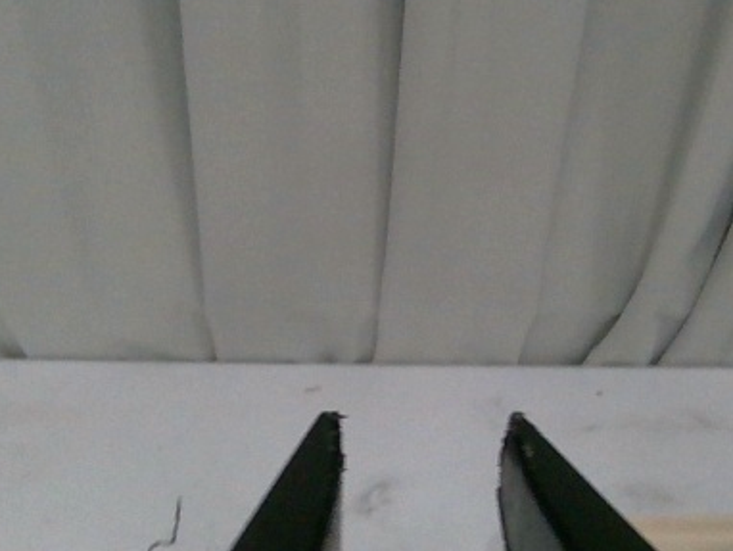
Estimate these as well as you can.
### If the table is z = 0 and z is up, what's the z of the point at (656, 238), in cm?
13.0

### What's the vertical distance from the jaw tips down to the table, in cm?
30.4

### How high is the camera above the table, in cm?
37.4

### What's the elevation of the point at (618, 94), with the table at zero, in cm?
22.9

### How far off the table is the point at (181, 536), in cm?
0.0

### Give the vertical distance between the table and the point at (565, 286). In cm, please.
8.4

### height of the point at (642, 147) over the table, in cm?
19.4

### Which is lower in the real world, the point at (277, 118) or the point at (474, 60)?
point at (277, 118)

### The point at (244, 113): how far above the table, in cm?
22.2

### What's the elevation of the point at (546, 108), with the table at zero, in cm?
22.5

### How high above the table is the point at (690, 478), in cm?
0.0

